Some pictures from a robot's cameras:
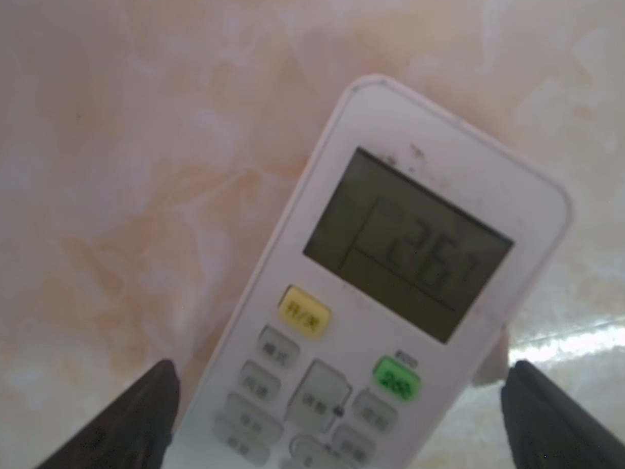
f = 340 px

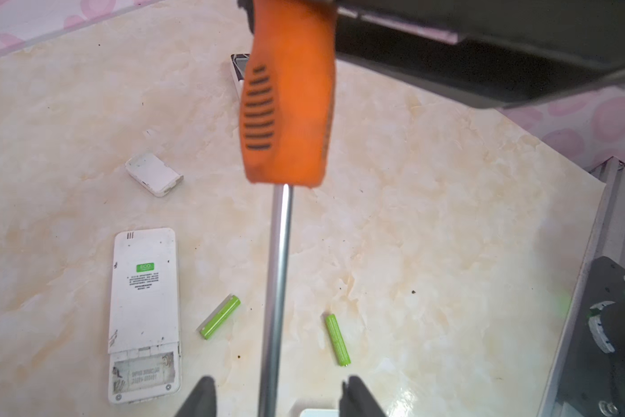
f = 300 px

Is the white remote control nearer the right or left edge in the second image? Left
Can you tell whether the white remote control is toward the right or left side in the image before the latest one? Right
